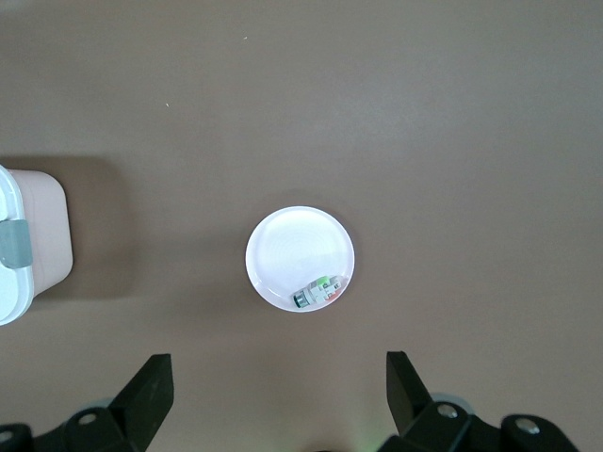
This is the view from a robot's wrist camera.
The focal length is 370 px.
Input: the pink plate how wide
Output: ~7.3 in.
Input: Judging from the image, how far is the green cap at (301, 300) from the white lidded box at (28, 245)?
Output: ~16.0 in.
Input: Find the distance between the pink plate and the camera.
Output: ~24.8 in.
